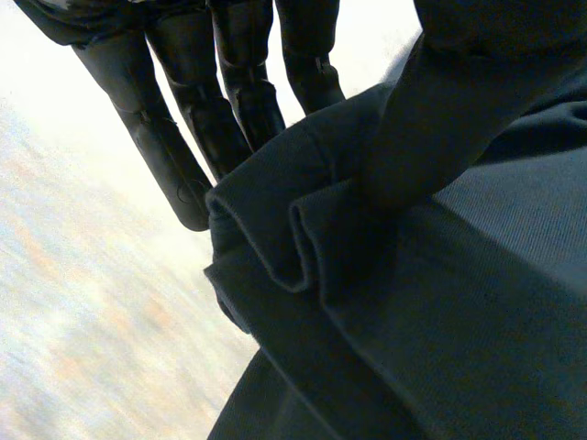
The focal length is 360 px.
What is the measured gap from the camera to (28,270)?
0.55m

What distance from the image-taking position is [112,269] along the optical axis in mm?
582

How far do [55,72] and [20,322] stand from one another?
0.42 meters

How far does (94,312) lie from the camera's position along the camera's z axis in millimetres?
564

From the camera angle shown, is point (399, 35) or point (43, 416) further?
point (399, 35)

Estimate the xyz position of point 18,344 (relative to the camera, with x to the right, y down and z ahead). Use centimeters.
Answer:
(-40.9, 18.0, 53.0)

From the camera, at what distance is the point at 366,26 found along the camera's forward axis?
31.79 inches

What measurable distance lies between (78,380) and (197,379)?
176 mm

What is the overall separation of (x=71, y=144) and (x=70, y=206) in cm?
10.9

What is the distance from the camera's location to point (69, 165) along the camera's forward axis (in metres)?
0.60

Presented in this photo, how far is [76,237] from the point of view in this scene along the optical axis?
22.72 inches

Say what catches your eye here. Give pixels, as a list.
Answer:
- shorts [441, 321]

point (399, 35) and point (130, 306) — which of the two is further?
point (399, 35)

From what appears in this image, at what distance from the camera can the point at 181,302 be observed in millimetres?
599

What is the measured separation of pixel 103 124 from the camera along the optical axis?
62.2 centimetres

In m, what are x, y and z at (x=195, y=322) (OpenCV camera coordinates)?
(-0.164, 0.166, 0.600)

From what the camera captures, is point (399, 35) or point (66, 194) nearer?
point (66, 194)

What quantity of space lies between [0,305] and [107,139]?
1.000 ft
